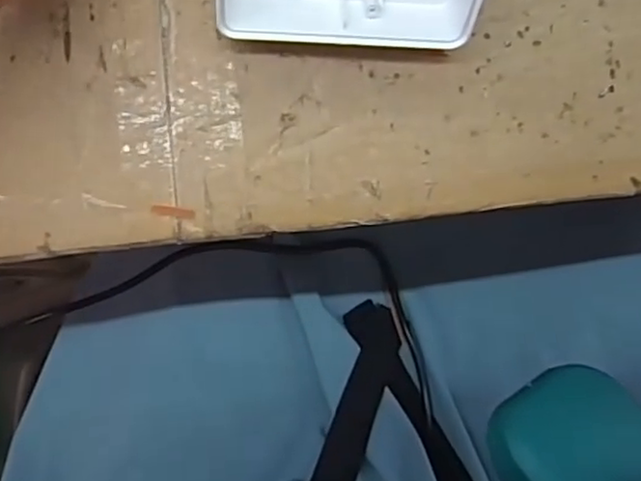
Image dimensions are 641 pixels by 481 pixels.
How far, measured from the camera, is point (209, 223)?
239 mm

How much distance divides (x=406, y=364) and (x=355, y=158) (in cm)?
24.6

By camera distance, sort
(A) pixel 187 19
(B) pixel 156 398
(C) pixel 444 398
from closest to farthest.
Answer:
1. (A) pixel 187 19
2. (B) pixel 156 398
3. (C) pixel 444 398

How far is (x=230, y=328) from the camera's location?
16.25 inches

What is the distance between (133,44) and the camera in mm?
234

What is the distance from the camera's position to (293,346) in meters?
0.42

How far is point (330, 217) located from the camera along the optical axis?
0.24 m

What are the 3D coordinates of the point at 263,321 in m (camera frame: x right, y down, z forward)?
(-0.036, 0.049, 0.419)

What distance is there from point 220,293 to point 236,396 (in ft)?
0.20

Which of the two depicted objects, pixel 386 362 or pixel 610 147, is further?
pixel 386 362

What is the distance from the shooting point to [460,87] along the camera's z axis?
0.25 m

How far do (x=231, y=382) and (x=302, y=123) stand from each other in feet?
0.71

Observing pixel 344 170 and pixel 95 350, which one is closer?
pixel 344 170

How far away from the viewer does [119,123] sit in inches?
9.22

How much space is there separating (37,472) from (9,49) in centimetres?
27.9

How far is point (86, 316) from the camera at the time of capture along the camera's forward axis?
17.38 inches

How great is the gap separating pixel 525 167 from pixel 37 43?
187 mm

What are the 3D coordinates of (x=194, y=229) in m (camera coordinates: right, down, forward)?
(-0.046, -0.005, 0.239)

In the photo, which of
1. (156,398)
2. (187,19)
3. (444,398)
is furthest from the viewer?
(444,398)

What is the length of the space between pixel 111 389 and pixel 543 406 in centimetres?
25.6

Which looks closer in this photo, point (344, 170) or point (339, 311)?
point (344, 170)

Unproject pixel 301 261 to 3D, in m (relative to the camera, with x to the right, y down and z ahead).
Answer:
(-0.013, 0.012, 0.428)

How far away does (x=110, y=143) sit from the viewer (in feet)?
0.77
